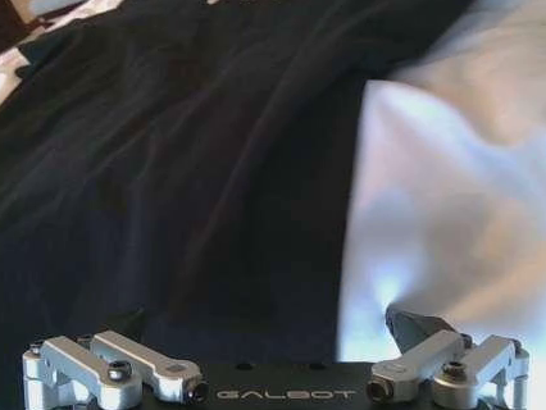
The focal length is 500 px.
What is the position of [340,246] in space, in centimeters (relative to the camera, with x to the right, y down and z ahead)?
(2.7, 1.7, 20.6)

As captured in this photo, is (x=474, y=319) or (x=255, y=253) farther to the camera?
(x=255, y=253)

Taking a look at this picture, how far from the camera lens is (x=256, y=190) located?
23.1cm

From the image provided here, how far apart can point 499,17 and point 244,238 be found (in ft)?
0.70

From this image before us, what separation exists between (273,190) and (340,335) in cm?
7.2

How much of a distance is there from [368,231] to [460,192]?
0.04m

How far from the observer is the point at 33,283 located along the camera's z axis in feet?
0.86

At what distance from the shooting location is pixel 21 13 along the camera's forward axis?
468.0 cm

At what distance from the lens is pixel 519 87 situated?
8.48 inches

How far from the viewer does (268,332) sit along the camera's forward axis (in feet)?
0.66

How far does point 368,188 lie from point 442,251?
0.137 feet

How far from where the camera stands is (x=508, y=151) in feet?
0.63

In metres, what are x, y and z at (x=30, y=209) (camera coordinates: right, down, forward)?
(-0.145, 0.003, 0.291)

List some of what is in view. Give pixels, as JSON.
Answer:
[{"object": "clothes", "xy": [173, 137]}]

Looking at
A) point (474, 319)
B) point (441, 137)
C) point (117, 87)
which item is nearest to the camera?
point (474, 319)

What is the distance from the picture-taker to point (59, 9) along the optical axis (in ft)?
11.56

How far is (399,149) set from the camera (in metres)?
0.22

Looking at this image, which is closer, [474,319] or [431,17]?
[474,319]
